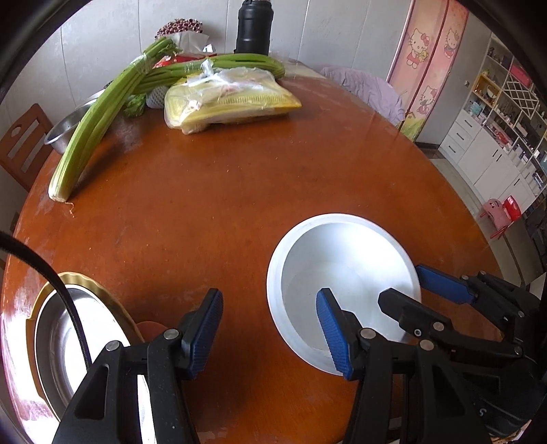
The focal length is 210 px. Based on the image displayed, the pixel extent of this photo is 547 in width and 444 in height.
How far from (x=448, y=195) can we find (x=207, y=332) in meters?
0.418

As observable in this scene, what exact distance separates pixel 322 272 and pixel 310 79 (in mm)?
613

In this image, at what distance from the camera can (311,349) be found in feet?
0.319

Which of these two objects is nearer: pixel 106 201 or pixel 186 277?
pixel 186 277

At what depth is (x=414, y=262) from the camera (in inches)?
7.66

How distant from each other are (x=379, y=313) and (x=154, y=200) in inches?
9.60

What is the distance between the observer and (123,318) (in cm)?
9.9

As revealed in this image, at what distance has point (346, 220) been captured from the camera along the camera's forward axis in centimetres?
14.4

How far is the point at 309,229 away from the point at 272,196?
0.312 ft

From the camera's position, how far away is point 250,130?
285mm

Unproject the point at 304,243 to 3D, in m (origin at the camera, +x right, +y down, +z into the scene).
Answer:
(0.022, 0.003, 0.139)

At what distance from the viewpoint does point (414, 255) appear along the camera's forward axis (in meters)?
0.199

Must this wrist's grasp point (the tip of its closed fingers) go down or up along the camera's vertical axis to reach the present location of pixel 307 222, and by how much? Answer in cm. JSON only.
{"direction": "up", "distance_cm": 4.6}

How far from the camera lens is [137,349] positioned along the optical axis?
0.070 metres

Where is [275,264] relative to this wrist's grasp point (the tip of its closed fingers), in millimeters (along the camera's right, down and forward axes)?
(3, -20, -10)

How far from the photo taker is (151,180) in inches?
8.58

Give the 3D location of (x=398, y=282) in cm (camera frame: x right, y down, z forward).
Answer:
(9.3, 3.2, 13.1)

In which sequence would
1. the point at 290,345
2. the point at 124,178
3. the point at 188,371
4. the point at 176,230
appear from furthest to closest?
the point at 124,178, the point at 176,230, the point at 290,345, the point at 188,371

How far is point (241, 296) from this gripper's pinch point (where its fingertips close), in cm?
4.1

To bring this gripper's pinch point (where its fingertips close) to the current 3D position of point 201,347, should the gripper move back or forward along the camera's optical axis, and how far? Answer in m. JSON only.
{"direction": "back", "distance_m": 0.052}

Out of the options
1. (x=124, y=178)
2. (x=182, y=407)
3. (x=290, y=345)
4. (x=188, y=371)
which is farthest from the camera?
(x=124, y=178)

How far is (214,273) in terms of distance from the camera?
16.9 centimetres

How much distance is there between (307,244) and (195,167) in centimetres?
17.2

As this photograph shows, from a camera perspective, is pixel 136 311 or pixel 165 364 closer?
pixel 165 364

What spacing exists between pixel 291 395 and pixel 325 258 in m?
0.113

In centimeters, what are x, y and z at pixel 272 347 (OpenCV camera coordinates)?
(0.1, 8.1, 14.3)

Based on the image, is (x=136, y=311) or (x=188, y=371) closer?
(x=188, y=371)
